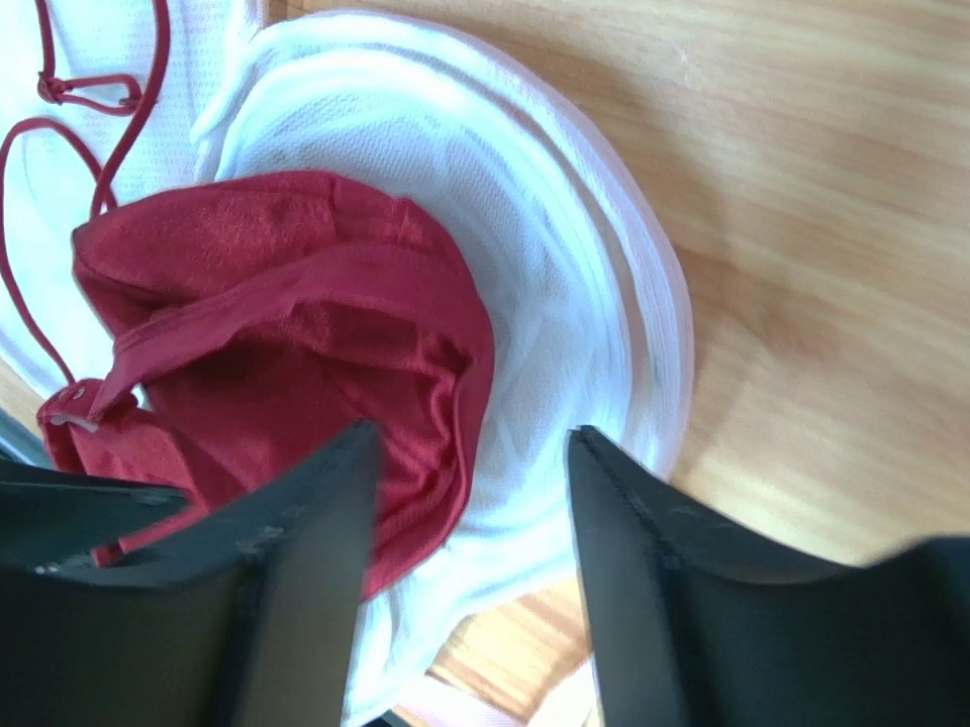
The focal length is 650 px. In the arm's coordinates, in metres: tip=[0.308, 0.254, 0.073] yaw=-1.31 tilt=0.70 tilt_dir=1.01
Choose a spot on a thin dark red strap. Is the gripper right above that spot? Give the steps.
Thin dark red strap: at (52, 87)
Where the gripper would land: (545, 373)
Offset right in the image ≈ -0.227 m
Offset up in the image ≈ 0.078 m
Image right, in the arm's axes = (cos(yaw), sin(yaw)) = (cos(-1.31), sin(-1.31)) = (0.258, -0.966)
Image up, in the arm's axes = (-sin(yaw), cos(yaw)) = (0.966, 0.258)
Move = offset right * image right + offset up * image up = -0.227 * (0.258, -0.966) + 0.078 * (0.966, 0.258) = (0.017, 0.239) m
Target = tip + move = (0.308, 0.254) + (0.017, 0.239) = (0.325, 0.493) m
Length of the move = sqrt(0.017^2 + 0.239^2) = 0.240 m
Lined up (within 0.02 m)? 0.240 >= 0.02, so no
